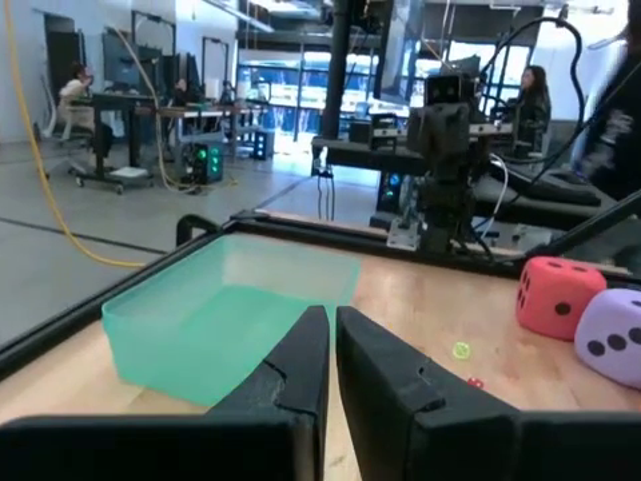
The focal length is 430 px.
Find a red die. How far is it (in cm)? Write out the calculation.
Location: (560, 282)
Edges: (548, 336), (570, 260)
Apparent size = sqrt((570 - 548)^2 + (336 - 260)^2) = 79 px
Physical size ≈ 9.9 cm
Distance = focal length * physical size / apparent size = 430 * 9.9 / 79 = 53.9 cm
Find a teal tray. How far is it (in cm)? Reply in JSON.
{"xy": [203, 318], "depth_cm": 49.4}
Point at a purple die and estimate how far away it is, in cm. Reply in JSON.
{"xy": [634, 322], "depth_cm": 42.1}
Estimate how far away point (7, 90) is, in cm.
565.7
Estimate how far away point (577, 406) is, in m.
0.399
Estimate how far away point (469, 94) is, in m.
0.580
